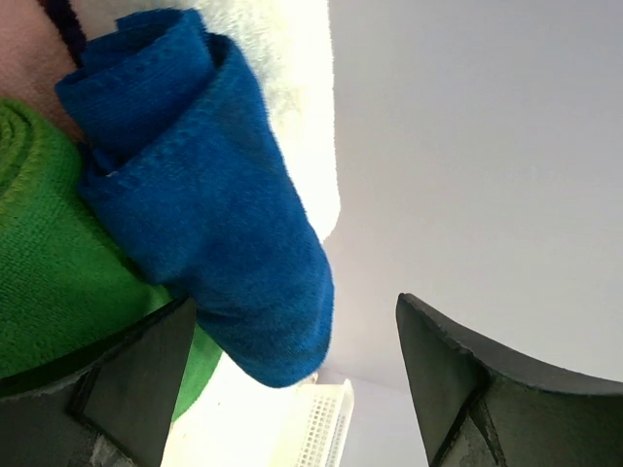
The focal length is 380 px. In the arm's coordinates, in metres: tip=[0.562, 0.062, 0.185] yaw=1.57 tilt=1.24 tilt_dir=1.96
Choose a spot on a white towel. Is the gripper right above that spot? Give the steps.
White towel: pixel (292, 98)
Where the gripper would land: (289, 297)
Gap right in the image ≈ 0.070 m
Gap up in the image ≈ 0.064 m
Image right, in the arm's axes = (cos(yaw), sin(yaw)) = (cos(1.57), sin(1.57)) = (0.001, 1.000)
Image up, in the arm's axes = (-sin(yaw), cos(yaw)) = (-1.000, 0.001)
Move = gap right · image right + gap up · image up = 0.070 · (0.001, 1.000) + 0.064 · (-1.000, 0.001) = (-0.064, 0.070) m
Target = tip + move = (0.562, 0.062) + (-0.064, 0.070) = (0.498, 0.132) m
Distance to move = √((-0.064)² + 0.070²) = 0.095 m
Lined up (within 0.02 m)? 0.095 ≥ 0.02, so no
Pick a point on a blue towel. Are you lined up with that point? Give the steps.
Blue towel: pixel (204, 224)
Where the gripper would land: (289, 297)
Gap right in the image ≈ -0.021 m
Gap up in the image ≈ 0.037 m
Image right, in the arm's axes = (cos(yaw), sin(yaw)) = (cos(1.57), sin(1.57)) = (0.001, 1.000)
Image up, in the arm's axes = (-sin(yaw), cos(yaw)) = (-1.000, 0.001)
Move = gap right · image right + gap up · image up = -0.021 · (0.001, 1.000) + 0.037 · (-1.000, 0.001) = (-0.037, -0.021) m
Target = tip + move = (0.562, 0.062) + (-0.037, -0.021) = (0.525, 0.041) m
Distance to move = √((-0.037)² + (-0.021)²) = 0.043 m
Lined up (within 0.02 m)? 0.043 ≥ 0.02, so no
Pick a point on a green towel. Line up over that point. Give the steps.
Green towel: pixel (50, 283)
Where the gripper would land: (289, 297)
Gap right in the image ≈ -0.053 m
Gap up in the image ≈ 0.028 m
Image right, in the arm's axes = (cos(yaw), sin(yaw)) = (cos(1.57), sin(1.57)) = (0.001, 1.000)
Image up, in the arm's axes = (-sin(yaw), cos(yaw)) = (-1.000, 0.001)
Move = gap right · image right + gap up · image up = -0.053 · (0.001, 1.000) + 0.028 · (-1.000, 0.001) = (-0.028, -0.053) m
Target = tip + move = (0.562, 0.062) + (-0.028, -0.053) = (0.534, 0.009) m
Distance to move = √((-0.028)² + (-0.053)²) = 0.060 m
Lined up before the move (within 0.02 m)? 0.060 ≥ 0.02, so no
